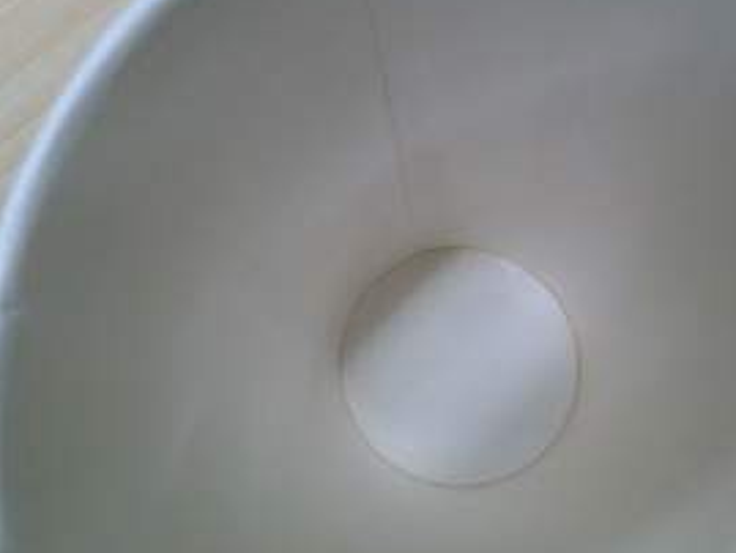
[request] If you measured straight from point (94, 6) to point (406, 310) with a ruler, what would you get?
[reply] 12.9 centimeters
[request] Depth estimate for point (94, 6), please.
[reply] 17.7 centimeters
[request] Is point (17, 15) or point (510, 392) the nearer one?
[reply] Point (510, 392)
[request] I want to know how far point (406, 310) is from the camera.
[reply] 13.8 centimeters
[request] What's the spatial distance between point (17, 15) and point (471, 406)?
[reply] 16.9 centimeters
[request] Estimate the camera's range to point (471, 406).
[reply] 13.3 centimeters
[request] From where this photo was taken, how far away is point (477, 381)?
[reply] 13.5 centimeters
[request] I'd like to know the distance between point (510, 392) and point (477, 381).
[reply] 0.8 centimeters
